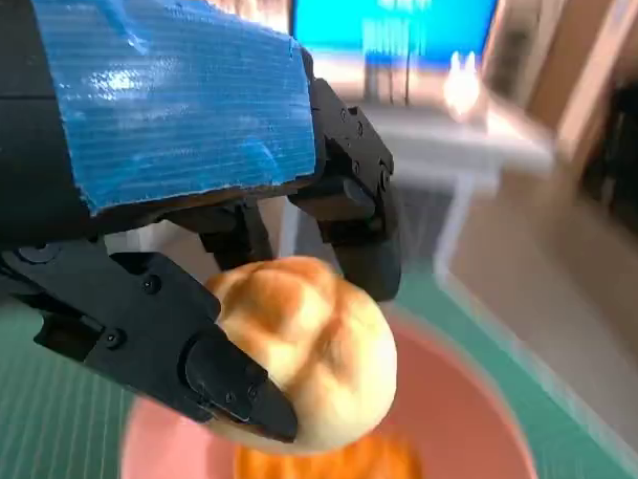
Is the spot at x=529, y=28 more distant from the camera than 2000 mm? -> yep
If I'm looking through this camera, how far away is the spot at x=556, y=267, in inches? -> around 79.0 in
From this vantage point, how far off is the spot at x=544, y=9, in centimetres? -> around 388.1 cm
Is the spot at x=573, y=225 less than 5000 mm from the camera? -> yep
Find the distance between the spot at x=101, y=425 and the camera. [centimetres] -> around 28.3 cm
